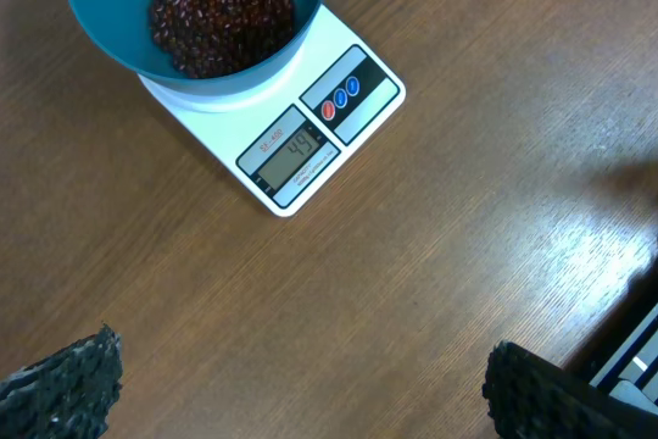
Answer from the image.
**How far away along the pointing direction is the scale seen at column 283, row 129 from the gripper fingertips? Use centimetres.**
24.7

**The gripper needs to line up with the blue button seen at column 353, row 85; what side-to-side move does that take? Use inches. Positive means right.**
1.4

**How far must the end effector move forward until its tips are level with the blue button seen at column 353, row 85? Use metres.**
0.270

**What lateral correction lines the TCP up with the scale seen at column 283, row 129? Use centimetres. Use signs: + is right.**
-2.2

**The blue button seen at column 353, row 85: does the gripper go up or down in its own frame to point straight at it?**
up

